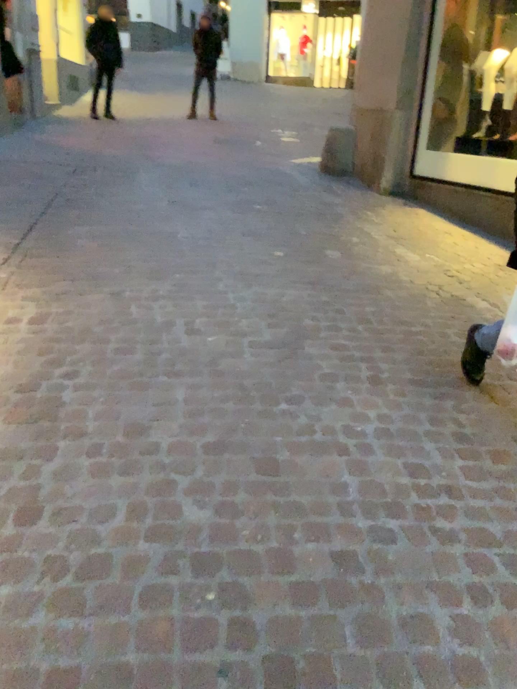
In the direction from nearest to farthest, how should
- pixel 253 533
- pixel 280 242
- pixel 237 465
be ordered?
pixel 253 533
pixel 237 465
pixel 280 242

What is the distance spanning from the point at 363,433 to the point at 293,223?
9.57 feet

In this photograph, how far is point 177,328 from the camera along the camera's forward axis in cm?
291

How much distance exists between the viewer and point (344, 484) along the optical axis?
1918 millimetres

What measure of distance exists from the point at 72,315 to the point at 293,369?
1208 mm

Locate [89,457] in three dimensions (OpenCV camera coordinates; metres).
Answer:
(-0.57, 0.41, 1.95)

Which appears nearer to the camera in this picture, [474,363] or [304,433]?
[304,433]

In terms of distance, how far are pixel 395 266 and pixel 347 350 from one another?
4.94 feet

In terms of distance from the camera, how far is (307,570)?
1.57 meters

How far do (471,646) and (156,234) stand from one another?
3464mm

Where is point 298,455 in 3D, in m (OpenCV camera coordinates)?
(0.15, 0.42, 2.04)

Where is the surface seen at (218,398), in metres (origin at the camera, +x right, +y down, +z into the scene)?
(-0.16, 0.25, 2.35)

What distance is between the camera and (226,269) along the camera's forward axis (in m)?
3.71

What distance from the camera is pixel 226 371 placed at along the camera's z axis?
256cm

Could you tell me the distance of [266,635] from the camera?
137 centimetres

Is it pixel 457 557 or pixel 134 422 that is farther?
pixel 134 422

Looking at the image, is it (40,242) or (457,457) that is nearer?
(457,457)

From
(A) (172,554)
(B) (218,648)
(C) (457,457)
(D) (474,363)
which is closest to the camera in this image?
(B) (218,648)

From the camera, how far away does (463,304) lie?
11.9 ft

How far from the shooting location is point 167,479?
186 centimetres

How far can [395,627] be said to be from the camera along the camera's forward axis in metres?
1.44

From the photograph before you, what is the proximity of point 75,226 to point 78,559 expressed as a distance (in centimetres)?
332

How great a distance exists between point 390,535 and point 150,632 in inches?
29.9
